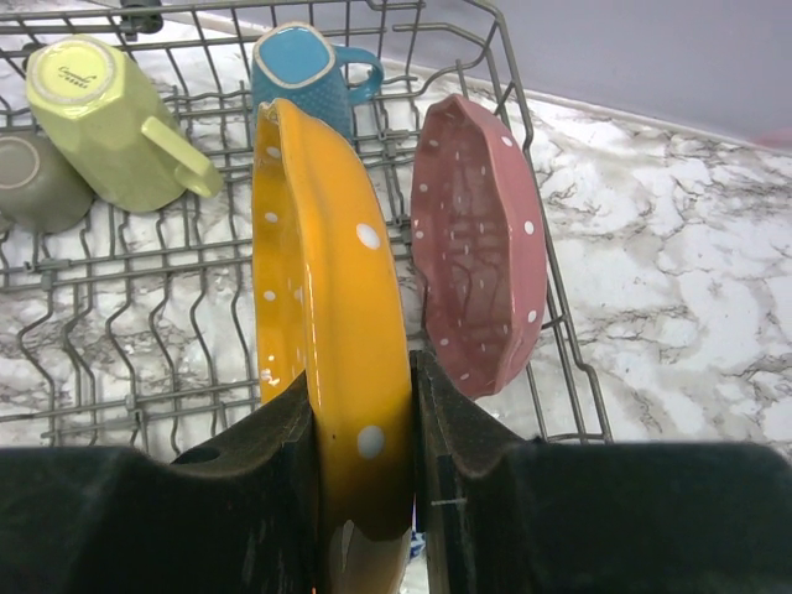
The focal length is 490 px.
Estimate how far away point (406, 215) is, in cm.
42.6
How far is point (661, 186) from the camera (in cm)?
47.3
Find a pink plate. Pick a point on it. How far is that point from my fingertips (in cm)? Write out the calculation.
Where the fingertips would meet: pixel (380, 364), depth ≈ 14.9 cm
Pink plate: pixel (479, 256), depth ≈ 30.6 cm
Ahead = object depth - fingertip depth = 30.6 - 14.9 = 15.7 cm
Right of the fingertips ≈ 5.6 cm
Down from the fingertips ≈ -4.7 cm
Total distance = sqrt(ahead^2 + right^2 + down^2) = sqrt(15.7^2 + 5.6^2 + (-4.7)^2) = 17.3 cm
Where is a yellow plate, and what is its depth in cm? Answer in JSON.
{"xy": [326, 285], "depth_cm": 10.8}
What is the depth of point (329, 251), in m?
0.111
